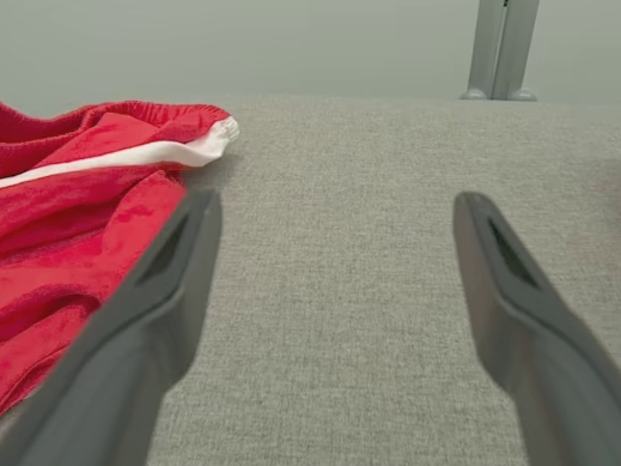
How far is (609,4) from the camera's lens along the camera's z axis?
2.256ft

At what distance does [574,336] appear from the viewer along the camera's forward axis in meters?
0.075

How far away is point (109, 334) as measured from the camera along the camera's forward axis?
0.253 feet

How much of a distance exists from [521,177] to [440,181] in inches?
1.89

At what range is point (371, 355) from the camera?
24.3cm

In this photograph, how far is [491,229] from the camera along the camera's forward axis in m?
0.096

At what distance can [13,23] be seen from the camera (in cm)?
72.9

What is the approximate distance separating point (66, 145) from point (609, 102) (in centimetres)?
71.1

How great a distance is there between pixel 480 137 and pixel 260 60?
1.434 feet

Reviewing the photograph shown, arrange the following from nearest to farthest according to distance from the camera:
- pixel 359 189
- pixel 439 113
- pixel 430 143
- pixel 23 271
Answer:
pixel 23 271, pixel 359 189, pixel 430 143, pixel 439 113

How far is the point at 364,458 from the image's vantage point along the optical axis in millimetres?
211

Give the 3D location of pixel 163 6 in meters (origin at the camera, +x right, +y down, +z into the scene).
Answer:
(-0.184, -0.284, 0.712)

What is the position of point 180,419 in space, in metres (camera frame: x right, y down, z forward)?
(-0.048, 0.069, 0.224)

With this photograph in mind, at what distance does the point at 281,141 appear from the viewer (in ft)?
1.263

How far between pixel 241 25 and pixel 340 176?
1.491 feet

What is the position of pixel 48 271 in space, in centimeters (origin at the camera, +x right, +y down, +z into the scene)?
(-11.0, 1.6, 24.9)

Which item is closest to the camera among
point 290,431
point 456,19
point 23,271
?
point 290,431

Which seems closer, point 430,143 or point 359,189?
point 359,189

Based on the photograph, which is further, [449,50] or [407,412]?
[449,50]

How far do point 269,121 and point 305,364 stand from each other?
221mm

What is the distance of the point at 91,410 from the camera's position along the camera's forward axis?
6.8 cm

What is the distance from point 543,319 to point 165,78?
0.760m
